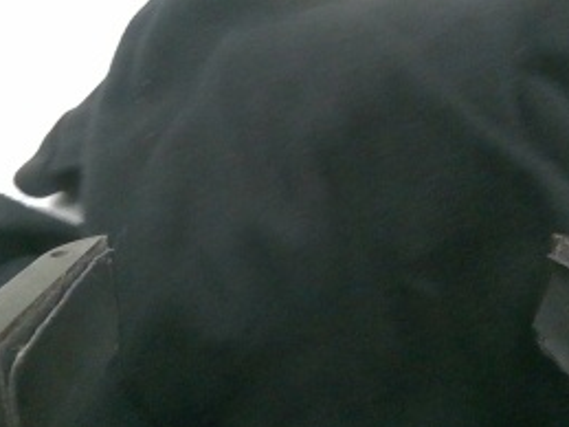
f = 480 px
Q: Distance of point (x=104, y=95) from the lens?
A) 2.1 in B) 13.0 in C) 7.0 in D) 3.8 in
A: C
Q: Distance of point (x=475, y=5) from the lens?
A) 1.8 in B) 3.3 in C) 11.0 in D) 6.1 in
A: D
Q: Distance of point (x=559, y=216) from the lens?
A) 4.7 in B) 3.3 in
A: A
